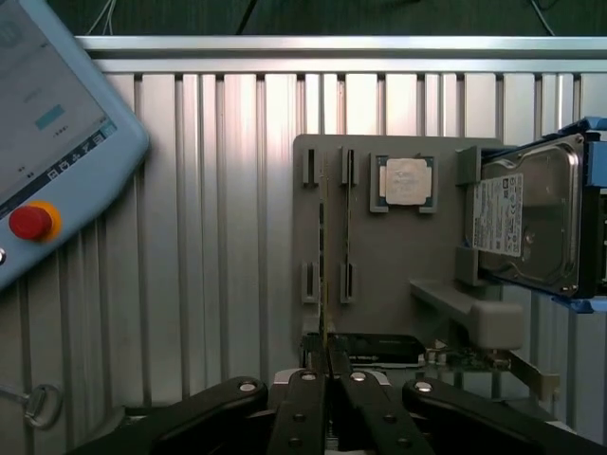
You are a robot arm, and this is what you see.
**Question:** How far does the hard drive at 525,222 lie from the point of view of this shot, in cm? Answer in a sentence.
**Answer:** The photo places the hard drive at 525,222 at a depth of 26.5 centimeters.

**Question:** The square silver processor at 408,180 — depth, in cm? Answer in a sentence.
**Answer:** In camera coordinates, the square silver processor at 408,180 has a depth of 34.9 centimeters.

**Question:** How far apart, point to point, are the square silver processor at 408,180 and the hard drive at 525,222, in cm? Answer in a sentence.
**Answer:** distance from the square silver processor at 408,180 to the hard drive at 525,222 is roughly 11.2 centimeters

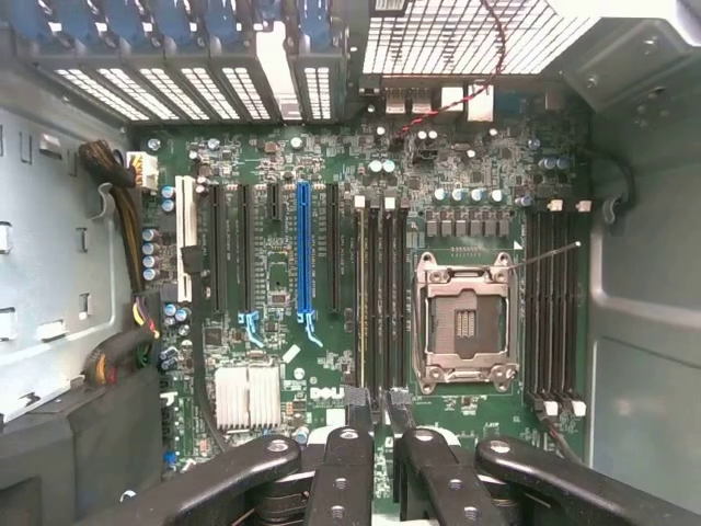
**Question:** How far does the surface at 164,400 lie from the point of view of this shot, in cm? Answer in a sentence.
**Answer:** The photo places the surface at 164,400 at a depth of 30.5 centimeters.

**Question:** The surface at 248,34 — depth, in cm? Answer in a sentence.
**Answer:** In camera coordinates, the surface at 248,34 has a depth of 19.7 centimeters.

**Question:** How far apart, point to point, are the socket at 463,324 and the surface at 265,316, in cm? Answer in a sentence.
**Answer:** distance from the socket at 463,324 to the surface at 265,316 is roughly 14.5 centimeters

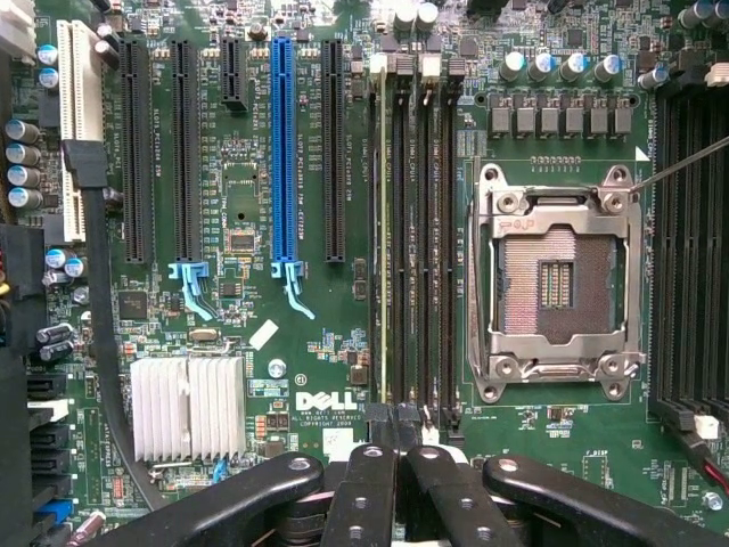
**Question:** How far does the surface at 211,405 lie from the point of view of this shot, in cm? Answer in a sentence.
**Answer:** The photo places the surface at 211,405 at a depth of 18.7 centimeters.

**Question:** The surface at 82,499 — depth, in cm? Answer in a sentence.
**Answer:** In camera coordinates, the surface at 82,499 has a depth of 19.7 centimeters.

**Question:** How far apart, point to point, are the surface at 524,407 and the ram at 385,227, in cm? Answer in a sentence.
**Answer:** distance from the surface at 524,407 to the ram at 385,227 is roughly 10.3 centimeters

